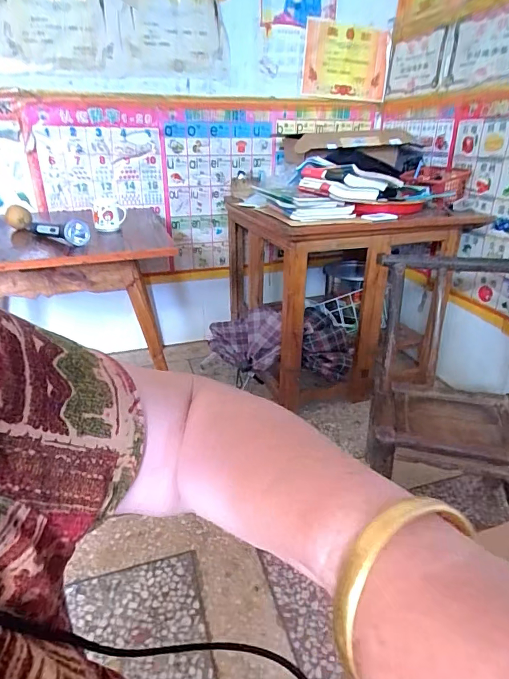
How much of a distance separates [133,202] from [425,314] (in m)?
1.33

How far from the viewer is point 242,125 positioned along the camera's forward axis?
173.8cm

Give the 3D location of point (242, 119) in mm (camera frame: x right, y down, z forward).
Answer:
(-51, -918, 1709)

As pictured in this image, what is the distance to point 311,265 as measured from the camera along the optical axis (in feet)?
6.89

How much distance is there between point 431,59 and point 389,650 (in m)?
1.69

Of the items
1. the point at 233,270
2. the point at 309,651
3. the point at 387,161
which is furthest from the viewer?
the point at 233,270

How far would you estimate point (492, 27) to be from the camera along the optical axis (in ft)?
3.88

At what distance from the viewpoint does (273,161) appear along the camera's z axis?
5.816ft

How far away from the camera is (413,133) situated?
1.50 meters

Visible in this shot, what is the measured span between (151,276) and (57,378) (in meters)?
1.72

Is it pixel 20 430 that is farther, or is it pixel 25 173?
pixel 25 173

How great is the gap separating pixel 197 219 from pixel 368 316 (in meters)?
0.89

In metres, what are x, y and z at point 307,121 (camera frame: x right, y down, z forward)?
(0.229, -0.932, 1.754)

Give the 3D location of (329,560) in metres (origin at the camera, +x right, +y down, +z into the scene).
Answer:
(0.025, 0.075, 0.140)

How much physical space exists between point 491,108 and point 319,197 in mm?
563

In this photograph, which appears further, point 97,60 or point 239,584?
point 97,60

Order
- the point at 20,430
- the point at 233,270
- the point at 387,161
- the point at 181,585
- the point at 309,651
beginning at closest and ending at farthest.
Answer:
the point at 20,430 < the point at 309,651 < the point at 181,585 < the point at 387,161 < the point at 233,270

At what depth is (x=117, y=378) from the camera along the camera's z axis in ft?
0.83

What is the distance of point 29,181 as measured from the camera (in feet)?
5.23

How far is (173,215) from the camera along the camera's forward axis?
1820mm

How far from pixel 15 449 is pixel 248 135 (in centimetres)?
179.9

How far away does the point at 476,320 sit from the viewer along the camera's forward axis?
1.48 m

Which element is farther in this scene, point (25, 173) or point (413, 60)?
point (25, 173)
